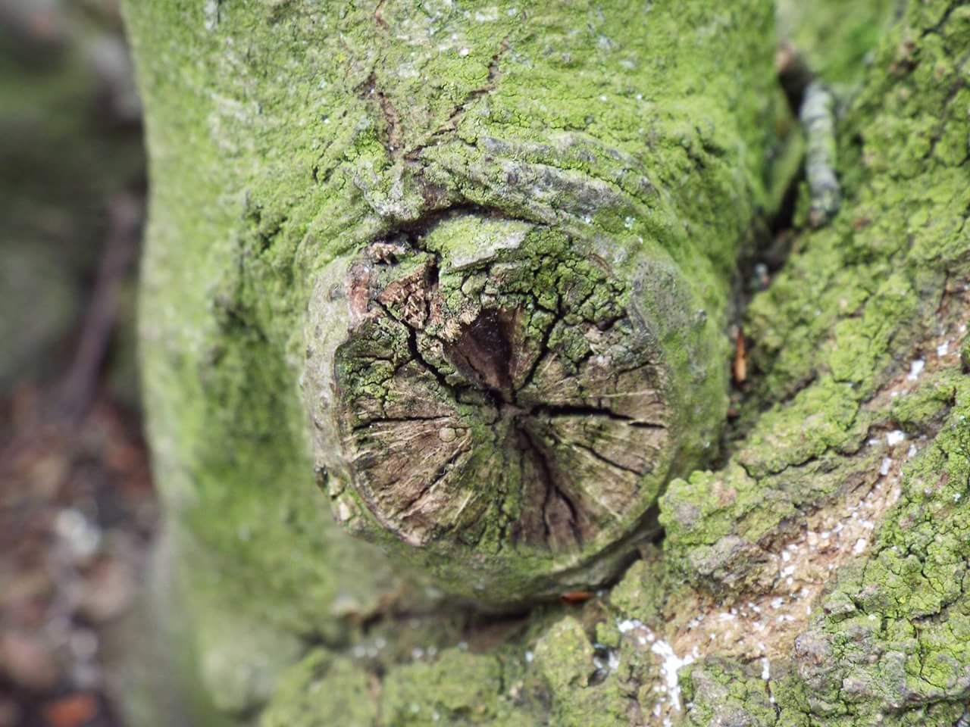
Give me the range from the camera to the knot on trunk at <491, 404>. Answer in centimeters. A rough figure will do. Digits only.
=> 20
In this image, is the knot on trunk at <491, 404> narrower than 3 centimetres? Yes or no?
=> no
